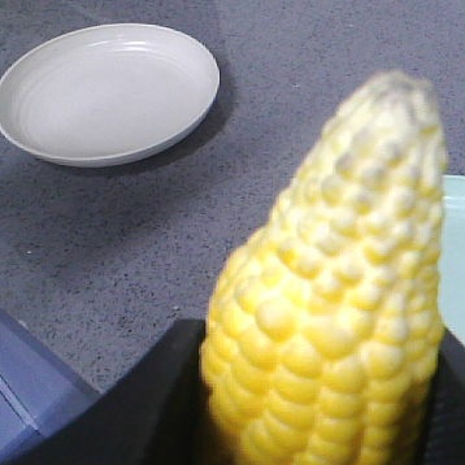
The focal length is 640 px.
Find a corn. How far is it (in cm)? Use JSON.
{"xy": [321, 344], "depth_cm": 9.1}
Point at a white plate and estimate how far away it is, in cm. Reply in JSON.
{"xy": [101, 96], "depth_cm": 60.4}
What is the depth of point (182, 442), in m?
0.096
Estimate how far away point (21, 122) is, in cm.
56.7
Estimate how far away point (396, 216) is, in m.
0.090
